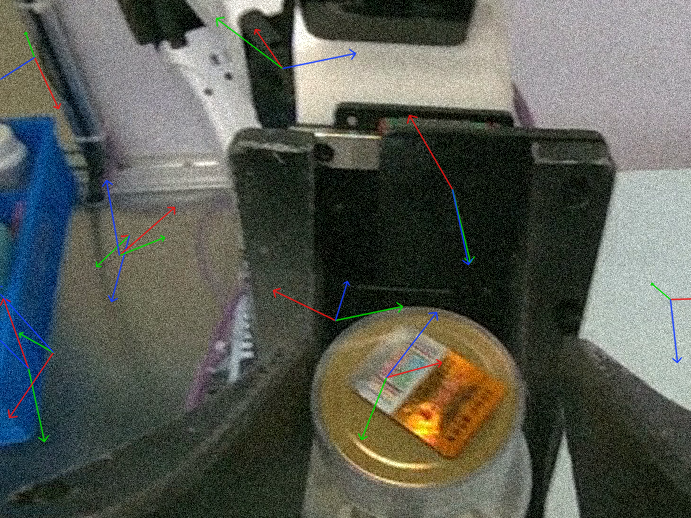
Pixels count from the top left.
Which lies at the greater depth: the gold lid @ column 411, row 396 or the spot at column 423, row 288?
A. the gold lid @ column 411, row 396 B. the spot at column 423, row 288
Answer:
B
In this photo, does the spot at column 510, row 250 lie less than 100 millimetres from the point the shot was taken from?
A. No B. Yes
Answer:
A
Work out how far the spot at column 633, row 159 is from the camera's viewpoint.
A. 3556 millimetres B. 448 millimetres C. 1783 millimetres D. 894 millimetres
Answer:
D
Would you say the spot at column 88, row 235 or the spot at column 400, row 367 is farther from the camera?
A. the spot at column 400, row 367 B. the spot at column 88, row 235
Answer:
B
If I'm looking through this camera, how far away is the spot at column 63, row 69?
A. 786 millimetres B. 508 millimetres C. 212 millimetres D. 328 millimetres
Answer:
A
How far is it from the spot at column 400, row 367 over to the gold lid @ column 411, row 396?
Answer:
7 millimetres
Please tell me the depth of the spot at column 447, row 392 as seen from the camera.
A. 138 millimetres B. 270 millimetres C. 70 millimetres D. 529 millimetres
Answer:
A
